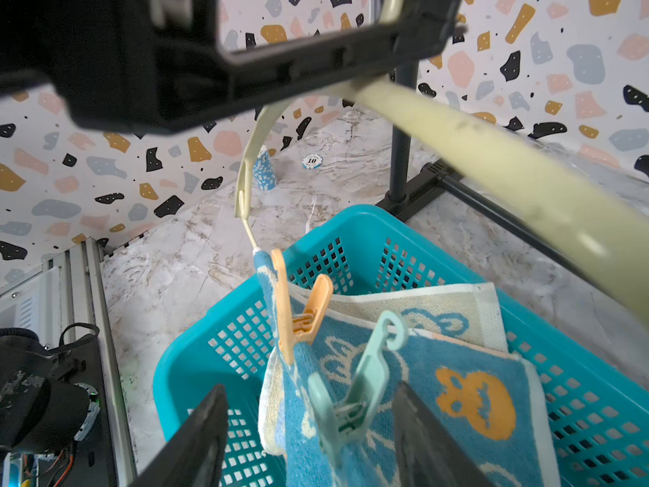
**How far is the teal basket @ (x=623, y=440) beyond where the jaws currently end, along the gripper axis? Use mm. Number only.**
46

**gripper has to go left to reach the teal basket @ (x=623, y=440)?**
No

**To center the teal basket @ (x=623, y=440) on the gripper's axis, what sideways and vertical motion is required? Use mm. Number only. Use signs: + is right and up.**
[206, -103]

